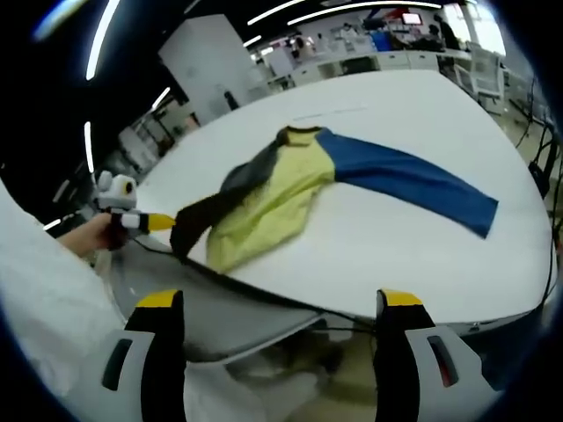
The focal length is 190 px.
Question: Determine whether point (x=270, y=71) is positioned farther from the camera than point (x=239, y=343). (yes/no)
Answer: Yes

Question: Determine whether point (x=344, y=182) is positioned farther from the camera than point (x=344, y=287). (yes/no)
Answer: Yes

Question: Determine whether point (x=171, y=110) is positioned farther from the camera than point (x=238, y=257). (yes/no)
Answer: Yes

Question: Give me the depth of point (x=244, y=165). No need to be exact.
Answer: 0.48 m

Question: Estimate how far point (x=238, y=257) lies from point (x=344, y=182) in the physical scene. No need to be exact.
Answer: 0.23 m

